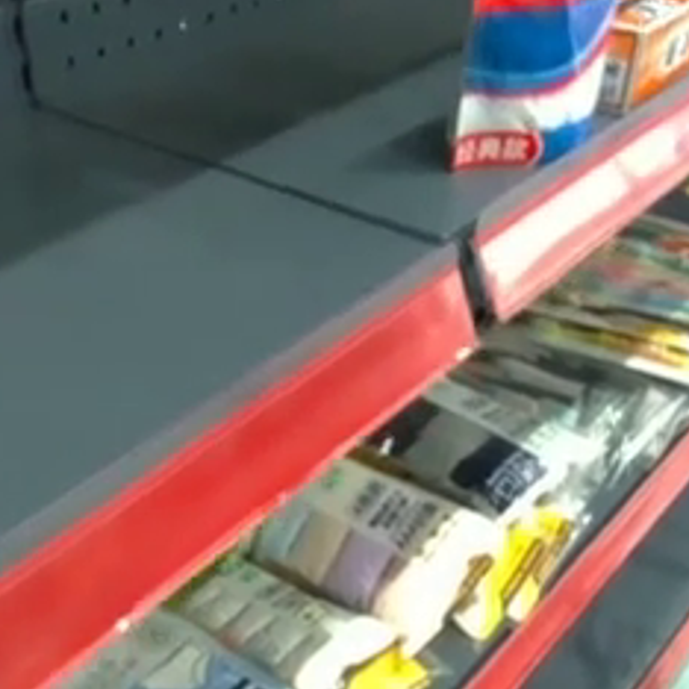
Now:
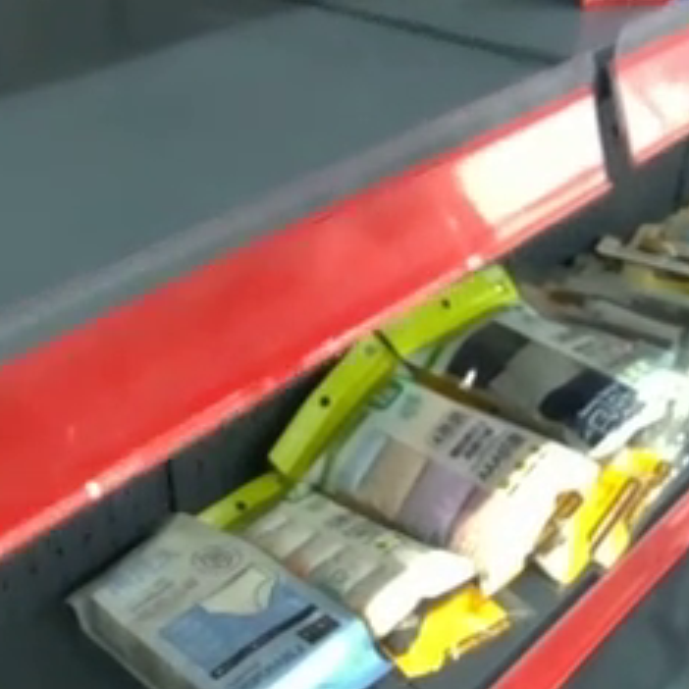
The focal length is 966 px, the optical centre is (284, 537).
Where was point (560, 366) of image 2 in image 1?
[469, 434]
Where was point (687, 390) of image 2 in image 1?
[587, 450]
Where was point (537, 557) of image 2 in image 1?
[454, 616]
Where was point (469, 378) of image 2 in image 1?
[386, 446]
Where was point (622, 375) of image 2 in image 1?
[526, 442]
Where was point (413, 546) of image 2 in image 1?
[338, 614]
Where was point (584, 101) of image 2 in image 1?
[451, 277]
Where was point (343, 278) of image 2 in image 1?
[239, 478]
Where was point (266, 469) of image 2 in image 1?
hidden
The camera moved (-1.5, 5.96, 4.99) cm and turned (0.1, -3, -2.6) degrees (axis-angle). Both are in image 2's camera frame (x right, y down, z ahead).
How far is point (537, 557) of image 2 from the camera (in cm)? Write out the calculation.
Same point in image 1: (454, 616)
Lens distortion: small
Corrected for the turn = (454, 616) rotated by (-0.1, 3, 2.6) degrees = (503, 627)
Disparity in y = 627 - 557 = 70 px
Pixels from centre = 627 - 537 = 90 px
Depth = (focal length * move down - pixels from centre * move ahead) / disparity = (966 * 5.96 - 90 * 4.99) / 70 = (5757.36 - 449.1) / 70 = 5308.26 / 70 = 75.8 cm
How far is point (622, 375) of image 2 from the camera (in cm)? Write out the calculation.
Same point in image 1: (526, 442)
Lens distortion: small
Corrected for the turn = (526, 442) rotated by (-0.1, 3, 2.6) degrees = (585, 455)
Disparity in y = 455 - 375 = 80 px
Pixels from centre = 455 - 537 = -82 px
Depth = (focal length * move down - pixels from centre * move ahead) / disparity = (966 * 5.96 - (-82) * 4.99) / 80 = (5757.36 - (-409.18)) / 80 = 6166.54 / 80 = 77.1 cm
